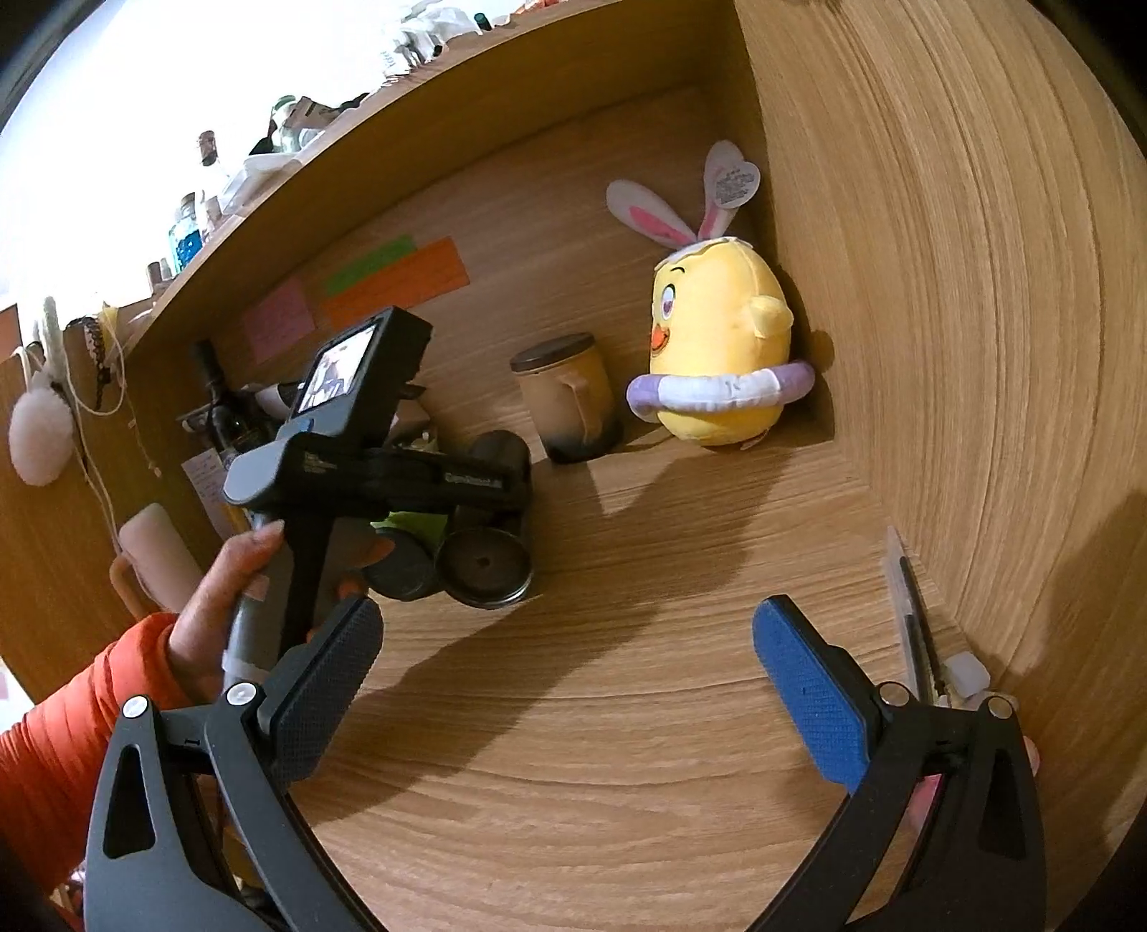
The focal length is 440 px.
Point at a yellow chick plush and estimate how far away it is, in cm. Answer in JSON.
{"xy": [718, 383], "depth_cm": 28.9}
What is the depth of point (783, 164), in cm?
22.4
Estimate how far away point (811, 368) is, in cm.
30.0
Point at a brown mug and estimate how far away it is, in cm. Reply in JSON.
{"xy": [563, 380], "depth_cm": 40.4}
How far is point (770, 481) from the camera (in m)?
0.307
